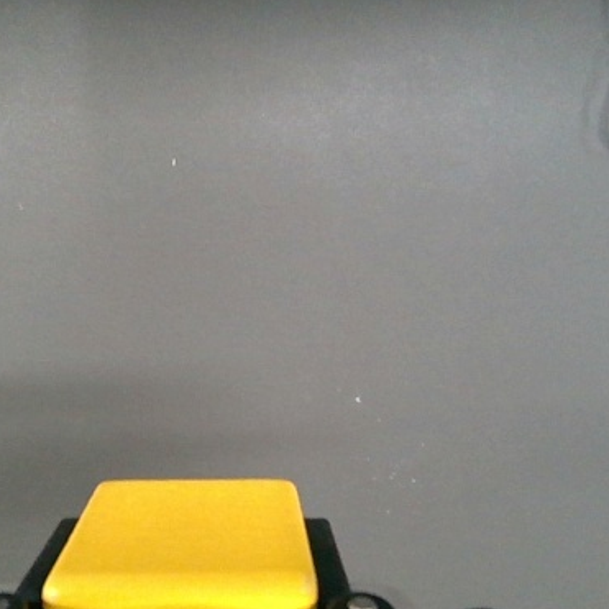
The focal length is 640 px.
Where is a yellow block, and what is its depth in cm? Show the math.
Pixel: (179, 588)
Edge pixels: (45, 603), (315, 603)
Size in the image = 315 − 45 = 270 px
Physical size ≈ 4.9 cm
Depth = focal length × physical size / size in the image = 640 × 4.9 / 270 = 11.6 cm
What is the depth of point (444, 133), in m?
0.47
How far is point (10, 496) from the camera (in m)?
0.53
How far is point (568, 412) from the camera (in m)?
0.51
